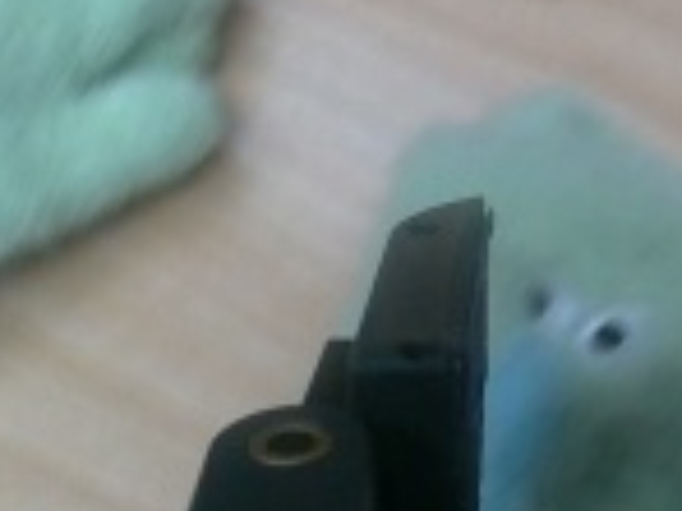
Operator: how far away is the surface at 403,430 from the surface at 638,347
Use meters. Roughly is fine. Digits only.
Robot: 0.05
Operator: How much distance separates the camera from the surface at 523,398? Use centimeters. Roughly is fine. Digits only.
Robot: 12
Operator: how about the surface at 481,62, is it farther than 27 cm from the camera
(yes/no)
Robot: No
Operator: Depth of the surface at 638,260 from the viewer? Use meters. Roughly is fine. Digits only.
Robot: 0.12
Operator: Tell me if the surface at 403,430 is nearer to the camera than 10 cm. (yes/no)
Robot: Yes
